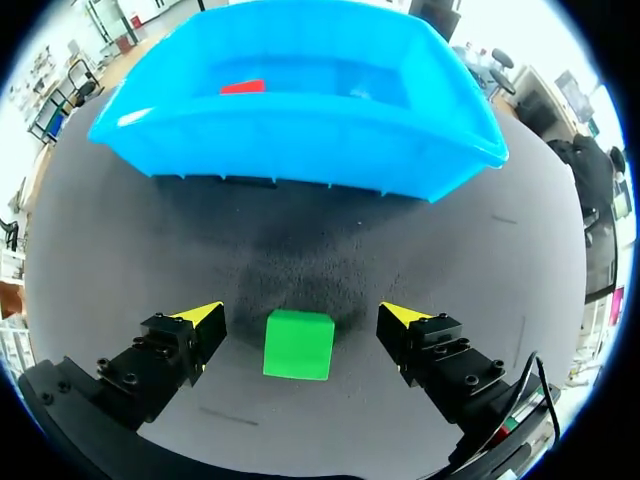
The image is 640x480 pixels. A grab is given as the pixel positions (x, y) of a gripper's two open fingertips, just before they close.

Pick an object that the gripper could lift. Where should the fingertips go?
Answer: [[252, 331], [348, 341]]

